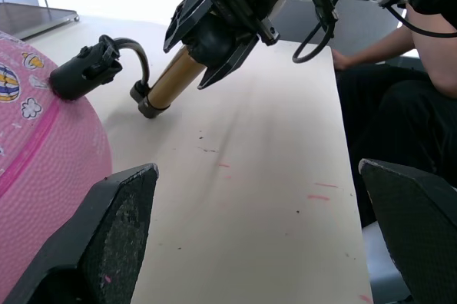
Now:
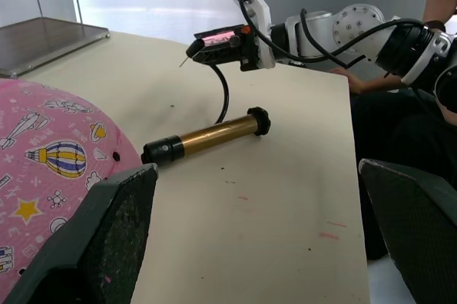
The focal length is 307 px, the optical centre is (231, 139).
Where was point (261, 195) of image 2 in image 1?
[244, 162]
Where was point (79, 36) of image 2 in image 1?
[44, 19]
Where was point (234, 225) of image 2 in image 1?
[215, 192]
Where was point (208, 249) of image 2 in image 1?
[186, 218]
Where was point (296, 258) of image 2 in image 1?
[284, 221]
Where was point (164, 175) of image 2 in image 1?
[137, 147]
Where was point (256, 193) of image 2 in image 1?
[238, 160]
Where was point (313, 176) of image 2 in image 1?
[299, 141]
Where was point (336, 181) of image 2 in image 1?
[323, 145]
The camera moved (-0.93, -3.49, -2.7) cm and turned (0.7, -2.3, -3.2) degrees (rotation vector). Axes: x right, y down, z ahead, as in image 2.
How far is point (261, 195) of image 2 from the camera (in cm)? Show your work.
In image 1: (244, 162)
Lens distortion: small
Corrected for the turn = (244, 162) rotated by (-0.7, 2.3, 3.2) degrees = (255, 167)
Parallax in y = 167 - 195 = -28 px
Pixels from centre = 167 - 139 = 28 px
Depth = (focal length × move down - pixels from centre × move ahead) / parallax = (307 × (-3.49) - 28 × (-2.7)) / (-28) = (-1071.43 - (-75.6)) / (-28) = -995.83 / (-28) = 35.6 cm
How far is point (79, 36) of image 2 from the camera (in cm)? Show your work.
In image 1: (44, 19)
Lens distortion: small
Corrected for the turn = (44, 19) rotated by (-0.7, 2.3, 3.2) degrees = (68, 16)
Parallax in y = 16 - 36 = -20 px
Pixels from centre = 16 - 139 = -123 px
Depth = (focal length × move down - pixels from centre × move ahead) / parallax = (307 × (-3.49) - (-123) × (-2.7)) / (-20) = (-1071.43 - 332.1) / (-20) = -1403.53 / (-20) = 70.2 cm
